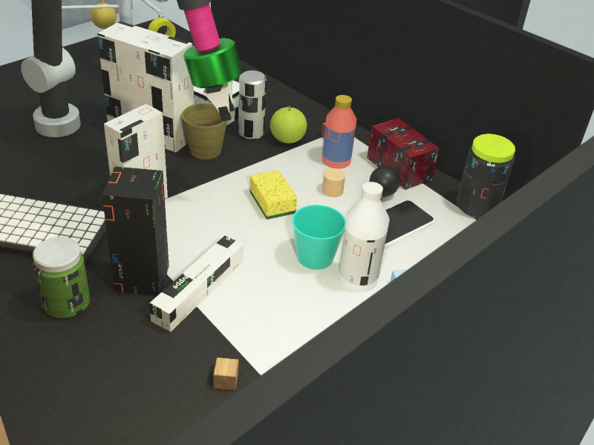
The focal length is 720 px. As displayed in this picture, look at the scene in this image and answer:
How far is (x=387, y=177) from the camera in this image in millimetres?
1317

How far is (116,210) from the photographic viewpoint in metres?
1.015

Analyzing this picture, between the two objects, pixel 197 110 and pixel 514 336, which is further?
pixel 197 110

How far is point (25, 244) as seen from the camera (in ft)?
3.826

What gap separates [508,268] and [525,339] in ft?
0.574

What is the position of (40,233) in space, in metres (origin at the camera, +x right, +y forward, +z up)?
(-0.421, 1.188, -0.019)

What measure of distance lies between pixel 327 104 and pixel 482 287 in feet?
4.597

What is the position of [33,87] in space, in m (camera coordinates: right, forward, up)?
(-0.503, 1.381, 0.258)

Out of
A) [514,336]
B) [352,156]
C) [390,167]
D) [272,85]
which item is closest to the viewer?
[514,336]

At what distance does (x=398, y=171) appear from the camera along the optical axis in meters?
1.377

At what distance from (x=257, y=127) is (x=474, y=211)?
0.460 meters

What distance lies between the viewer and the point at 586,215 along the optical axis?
1.952ft

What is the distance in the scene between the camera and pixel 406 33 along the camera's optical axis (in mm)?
1571

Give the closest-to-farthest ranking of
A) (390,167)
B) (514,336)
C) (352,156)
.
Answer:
(514,336) → (390,167) → (352,156)

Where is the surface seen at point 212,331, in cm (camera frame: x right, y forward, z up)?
(-12.5, 107.2, -16.1)

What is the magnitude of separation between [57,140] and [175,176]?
26.4cm

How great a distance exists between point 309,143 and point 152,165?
37.1cm

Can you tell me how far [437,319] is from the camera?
45.5 cm

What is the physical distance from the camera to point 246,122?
1446 millimetres

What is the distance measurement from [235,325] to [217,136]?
0.440 m

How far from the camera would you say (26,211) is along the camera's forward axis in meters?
1.231

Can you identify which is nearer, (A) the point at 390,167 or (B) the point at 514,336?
(B) the point at 514,336

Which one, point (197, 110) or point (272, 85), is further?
point (272, 85)
